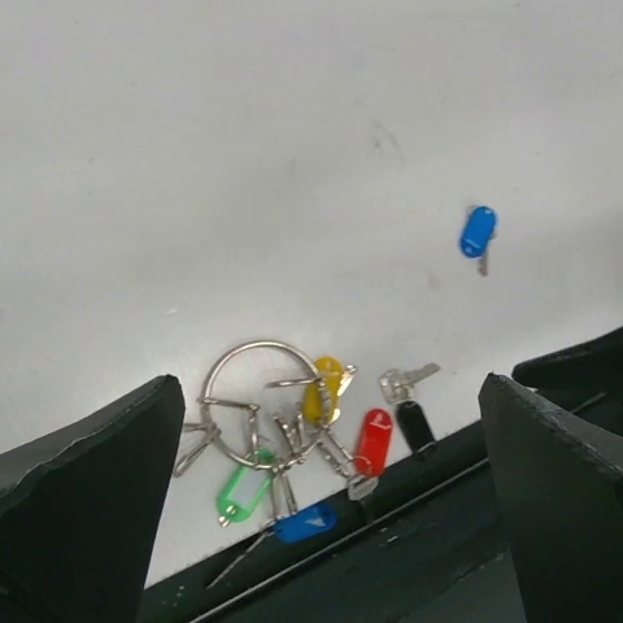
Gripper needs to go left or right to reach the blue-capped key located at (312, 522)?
Left
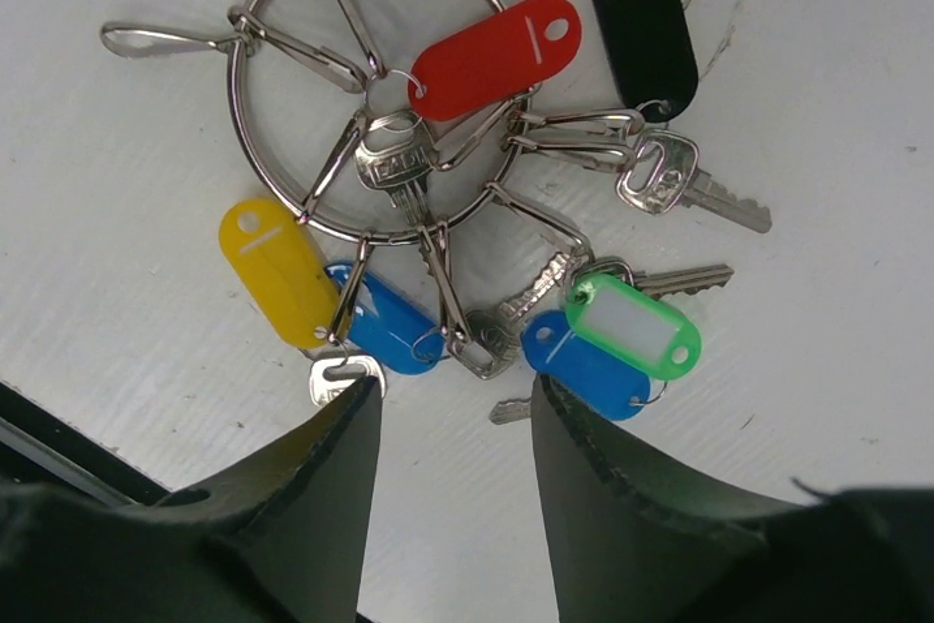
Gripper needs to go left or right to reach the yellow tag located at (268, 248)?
Left
